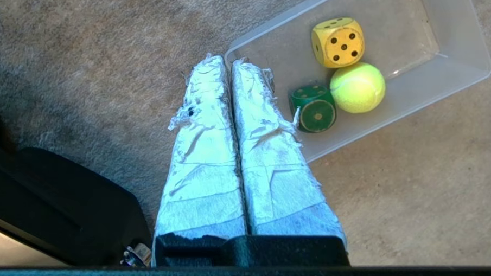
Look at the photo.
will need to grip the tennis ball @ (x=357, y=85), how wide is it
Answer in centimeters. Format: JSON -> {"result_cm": 6.3}
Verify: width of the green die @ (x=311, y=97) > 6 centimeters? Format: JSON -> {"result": false}
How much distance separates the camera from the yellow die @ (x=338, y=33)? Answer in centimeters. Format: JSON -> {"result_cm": 40.9}
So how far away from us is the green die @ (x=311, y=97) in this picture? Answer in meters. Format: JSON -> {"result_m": 0.441}
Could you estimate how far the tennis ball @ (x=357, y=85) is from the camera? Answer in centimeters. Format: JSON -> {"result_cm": 42.5}
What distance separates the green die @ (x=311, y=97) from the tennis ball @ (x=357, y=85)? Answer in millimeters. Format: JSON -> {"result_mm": 56}
